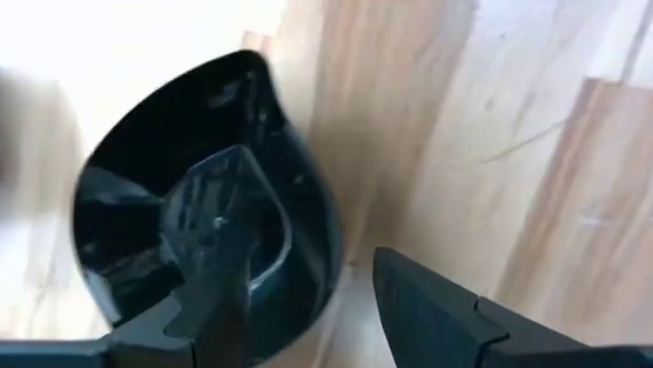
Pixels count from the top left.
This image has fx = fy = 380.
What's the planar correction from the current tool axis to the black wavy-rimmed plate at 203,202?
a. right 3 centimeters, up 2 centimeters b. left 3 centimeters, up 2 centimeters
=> b
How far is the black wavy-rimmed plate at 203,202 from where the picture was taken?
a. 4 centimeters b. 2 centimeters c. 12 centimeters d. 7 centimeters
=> c
